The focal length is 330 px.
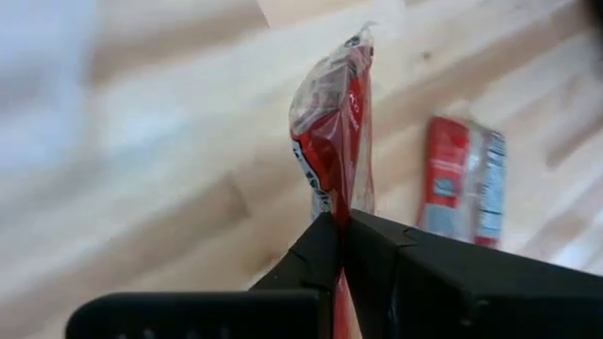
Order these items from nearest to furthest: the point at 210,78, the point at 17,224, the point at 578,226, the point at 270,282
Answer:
the point at 270,282 < the point at 17,224 < the point at 210,78 < the point at 578,226

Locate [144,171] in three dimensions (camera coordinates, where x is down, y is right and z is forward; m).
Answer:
(0.001, -0.124, 0.260)

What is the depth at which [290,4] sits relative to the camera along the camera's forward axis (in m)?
0.348

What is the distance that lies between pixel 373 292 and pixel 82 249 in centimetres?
24.2

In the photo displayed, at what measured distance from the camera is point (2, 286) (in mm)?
212

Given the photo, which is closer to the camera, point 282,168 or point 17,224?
point 17,224

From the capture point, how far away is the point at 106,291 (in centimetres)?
23.6

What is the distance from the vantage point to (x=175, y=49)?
0.287 m

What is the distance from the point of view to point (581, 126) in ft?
1.422

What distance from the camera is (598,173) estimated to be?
17.22 inches

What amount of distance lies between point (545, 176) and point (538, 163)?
0.018m

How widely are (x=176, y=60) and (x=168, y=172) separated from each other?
0.098 m

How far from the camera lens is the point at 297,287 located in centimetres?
6.1

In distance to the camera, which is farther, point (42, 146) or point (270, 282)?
point (42, 146)

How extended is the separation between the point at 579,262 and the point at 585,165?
129 mm

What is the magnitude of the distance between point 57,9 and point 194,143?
14.1 centimetres

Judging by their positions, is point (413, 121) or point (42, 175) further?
point (413, 121)

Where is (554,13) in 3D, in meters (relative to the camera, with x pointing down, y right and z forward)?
(-0.208, 0.338, 0.427)

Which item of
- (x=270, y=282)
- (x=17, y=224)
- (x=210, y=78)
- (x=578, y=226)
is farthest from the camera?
(x=578, y=226)

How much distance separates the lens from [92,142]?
0.247 m

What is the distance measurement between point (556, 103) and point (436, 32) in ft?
0.657

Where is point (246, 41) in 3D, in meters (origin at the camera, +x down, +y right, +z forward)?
(-0.125, -0.054, 0.319)

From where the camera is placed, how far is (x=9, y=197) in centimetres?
22.0
